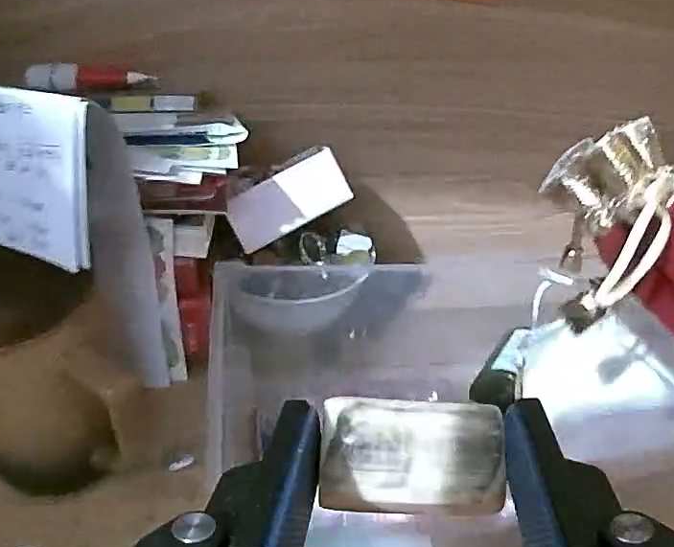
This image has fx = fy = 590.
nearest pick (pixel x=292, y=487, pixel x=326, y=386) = pixel x=292, y=487
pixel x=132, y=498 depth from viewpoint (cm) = 27
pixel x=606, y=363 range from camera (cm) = 23
